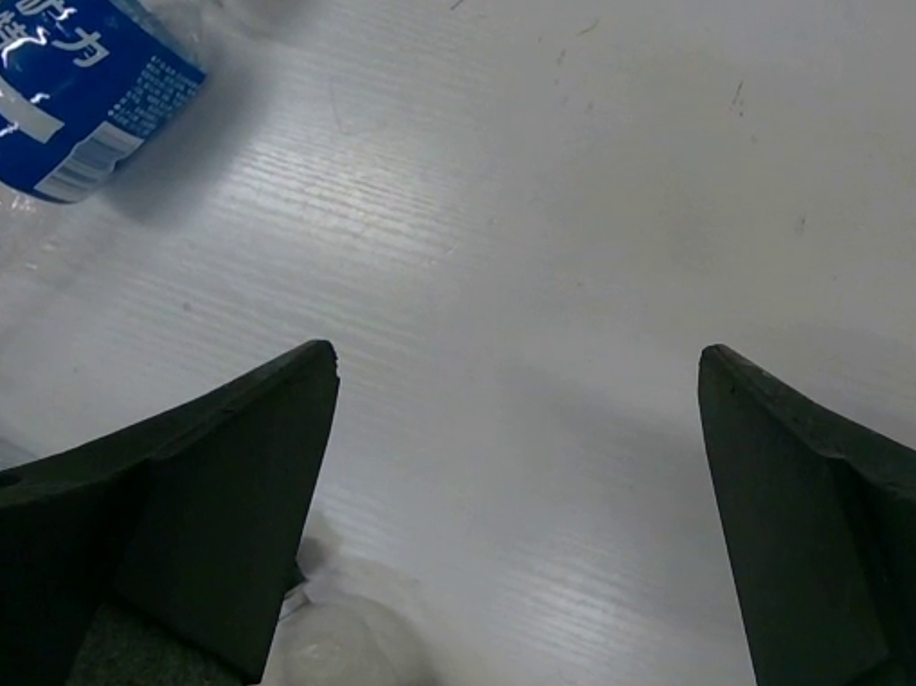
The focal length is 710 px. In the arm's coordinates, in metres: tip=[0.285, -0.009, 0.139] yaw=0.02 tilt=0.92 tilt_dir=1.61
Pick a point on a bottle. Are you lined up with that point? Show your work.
Bottle: at (83, 56)
Spot straight below the gripper: (536, 335)
Gap right in the picture ≈ -0.142 m
Gap up in the picture ≈ 0.090 m
Picture right, in the arm's axes = (cos(yaw), sin(yaw)) = (cos(0.02), sin(0.02)) = (1.000, 0.020)
Picture up, in the arm's axes = (-sin(yaw), cos(yaw)) = (-0.020, 1.000)
Move = gap right × picture right + gap up × picture up = -0.142 × (1.000, 0.020) + 0.090 × (-0.020, 1.000) = (-0.144, 0.087) m
New position = tip + move = (0.285, -0.009) + (-0.144, 0.087) = (0.141, 0.078) m
Length of the move = √((-0.144)² + 0.087²) = 0.168 m
Lined up (within 0.02 m)? 0.168 ≥ 0.02, so no
